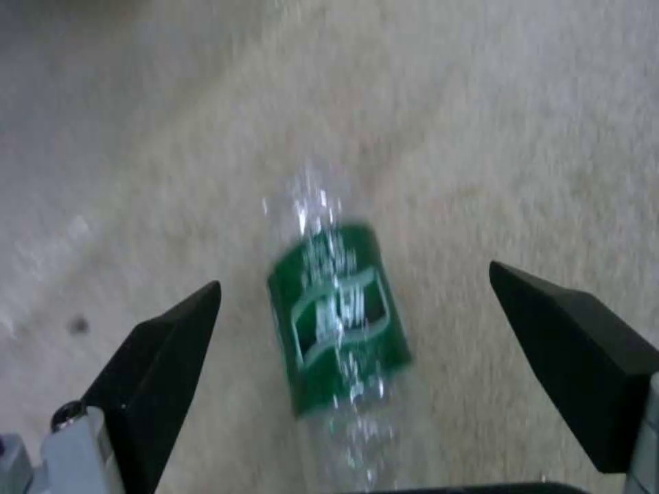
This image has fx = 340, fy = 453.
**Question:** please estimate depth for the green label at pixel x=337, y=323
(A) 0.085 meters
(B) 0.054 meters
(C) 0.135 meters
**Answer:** (C)

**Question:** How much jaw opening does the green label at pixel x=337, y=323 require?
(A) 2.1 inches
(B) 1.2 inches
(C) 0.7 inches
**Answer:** (A)

